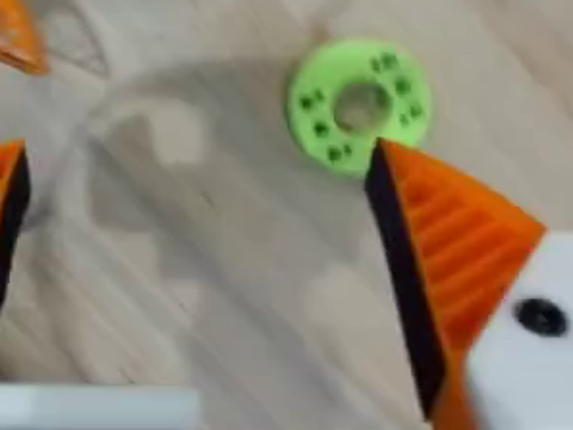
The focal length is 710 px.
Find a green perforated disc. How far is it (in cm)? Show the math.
Location: (357, 95)
Opposite edges: (294, 134), (419, 70)
Size in the image = sqrt((419 - 294)^2 + (134 - 70)^2) = 140 px
Real size ≈ 8.8 cm
Distance = focal length * real size / size in the image = 710 * 8.8 / 140 = 44.6 cm
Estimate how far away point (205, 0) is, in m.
0.459
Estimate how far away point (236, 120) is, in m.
0.465
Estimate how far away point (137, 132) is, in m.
0.465
